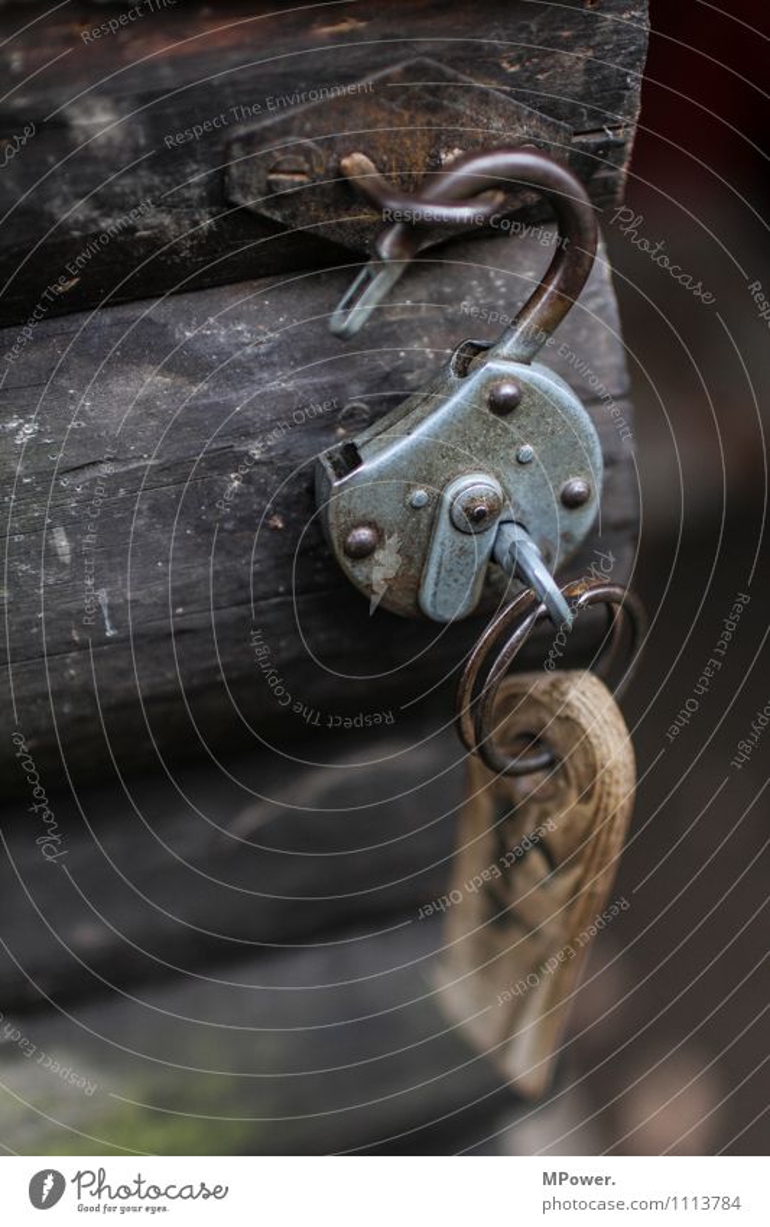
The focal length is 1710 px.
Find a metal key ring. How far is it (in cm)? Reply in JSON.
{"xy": [512, 646], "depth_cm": 31.6}
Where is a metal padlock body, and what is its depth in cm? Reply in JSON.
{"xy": [444, 453], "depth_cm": 30.9}
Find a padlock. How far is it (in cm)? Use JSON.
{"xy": [468, 427], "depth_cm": 30.9}
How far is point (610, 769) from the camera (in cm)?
34.3
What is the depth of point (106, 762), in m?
0.361
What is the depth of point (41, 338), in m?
0.313
